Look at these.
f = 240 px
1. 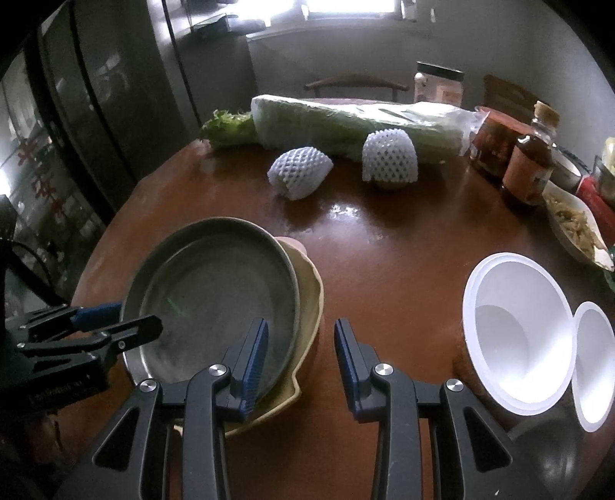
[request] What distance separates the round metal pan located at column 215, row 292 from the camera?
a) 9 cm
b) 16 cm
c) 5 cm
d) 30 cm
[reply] b) 16 cm
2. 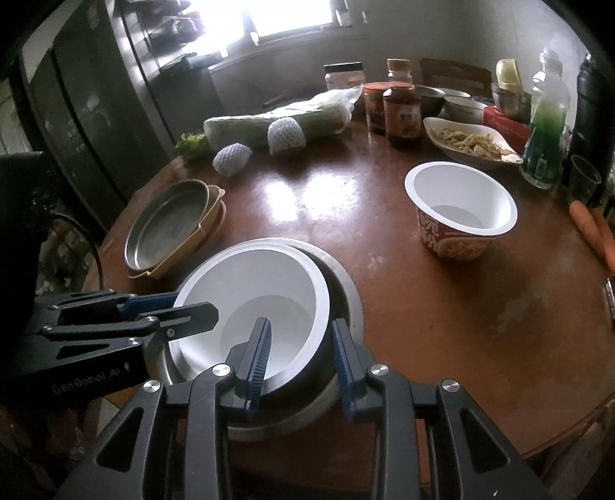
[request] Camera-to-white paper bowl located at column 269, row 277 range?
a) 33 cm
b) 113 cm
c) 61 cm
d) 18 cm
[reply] d) 18 cm
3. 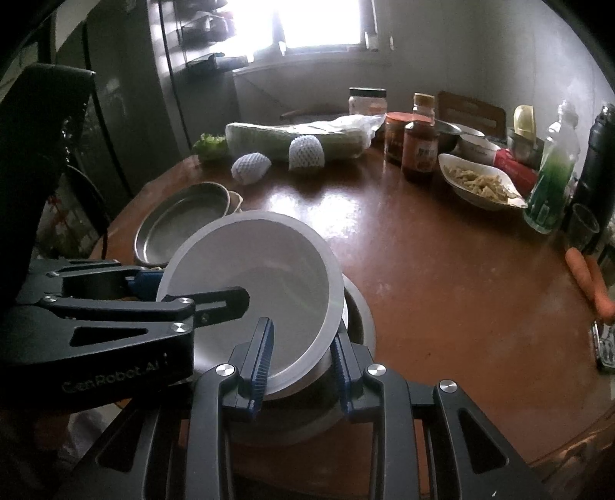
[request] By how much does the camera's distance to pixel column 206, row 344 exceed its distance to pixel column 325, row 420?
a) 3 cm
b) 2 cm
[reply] a) 3 cm
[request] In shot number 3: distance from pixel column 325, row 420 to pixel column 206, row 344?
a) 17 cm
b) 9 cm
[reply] b) 9 cm
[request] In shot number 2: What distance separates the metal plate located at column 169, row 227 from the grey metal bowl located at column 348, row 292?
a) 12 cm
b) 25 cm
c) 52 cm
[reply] b) 25 cm
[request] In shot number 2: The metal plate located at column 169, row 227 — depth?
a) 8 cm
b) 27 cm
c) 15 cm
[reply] b) 27 cm
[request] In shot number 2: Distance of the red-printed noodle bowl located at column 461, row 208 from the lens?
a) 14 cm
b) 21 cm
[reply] b) 21 cm
